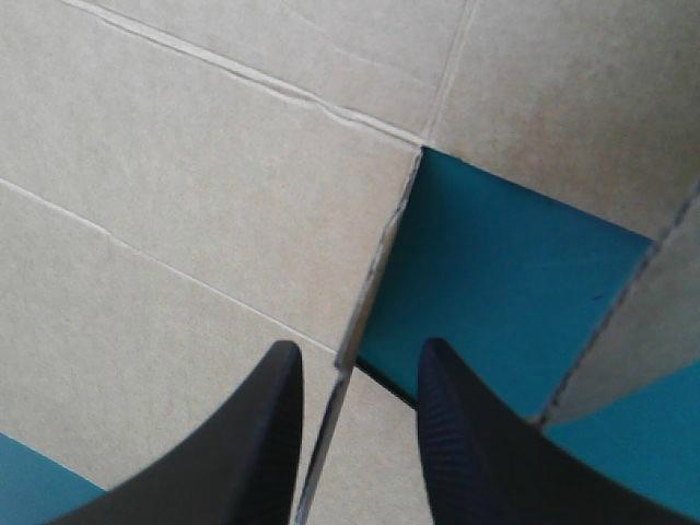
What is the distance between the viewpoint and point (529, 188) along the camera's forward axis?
0.155 m

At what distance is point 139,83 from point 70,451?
33.2cm

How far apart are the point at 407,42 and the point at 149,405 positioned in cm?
26.6

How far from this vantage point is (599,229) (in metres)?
0.152

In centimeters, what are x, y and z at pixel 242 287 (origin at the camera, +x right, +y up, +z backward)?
(-4.6, -2.1, -23.1)

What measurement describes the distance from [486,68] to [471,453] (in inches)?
4.04

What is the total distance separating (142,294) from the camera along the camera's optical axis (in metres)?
0.267

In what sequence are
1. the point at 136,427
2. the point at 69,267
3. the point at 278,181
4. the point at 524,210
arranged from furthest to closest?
the point at 136,427
the point at 69,267
the point at 278,181
the point at 524,210

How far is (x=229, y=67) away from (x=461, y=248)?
96mm

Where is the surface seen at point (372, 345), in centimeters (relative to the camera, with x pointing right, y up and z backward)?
(0.9, -4.3, -21.7)

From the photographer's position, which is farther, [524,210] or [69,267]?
[69,267]

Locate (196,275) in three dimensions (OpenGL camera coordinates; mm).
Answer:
(-68, -17, -241)

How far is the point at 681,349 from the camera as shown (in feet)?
0.527

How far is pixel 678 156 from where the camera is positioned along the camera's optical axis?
0.134m

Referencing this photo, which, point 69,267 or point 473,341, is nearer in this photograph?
point 473,341

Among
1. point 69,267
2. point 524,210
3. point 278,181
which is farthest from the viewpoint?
point 69,267

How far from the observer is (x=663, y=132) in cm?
13.3

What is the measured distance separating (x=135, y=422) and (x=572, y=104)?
0.315 meters

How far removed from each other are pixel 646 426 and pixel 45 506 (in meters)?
0.552

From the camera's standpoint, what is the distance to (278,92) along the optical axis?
175mm

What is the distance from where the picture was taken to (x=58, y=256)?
0.924ft

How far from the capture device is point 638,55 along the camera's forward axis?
0.417 ft
